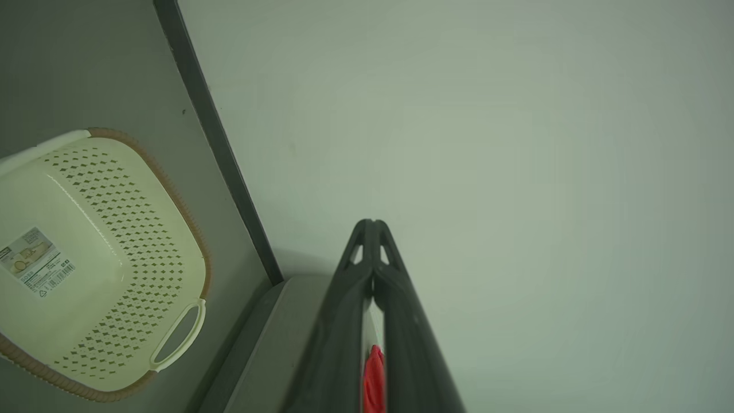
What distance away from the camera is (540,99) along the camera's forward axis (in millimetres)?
443

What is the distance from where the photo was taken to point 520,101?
44.9 centimetres

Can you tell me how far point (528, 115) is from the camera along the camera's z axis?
0.457 metres

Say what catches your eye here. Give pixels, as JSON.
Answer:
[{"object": "basket", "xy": [172, 189]}]

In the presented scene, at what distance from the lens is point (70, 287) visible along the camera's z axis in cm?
36.4
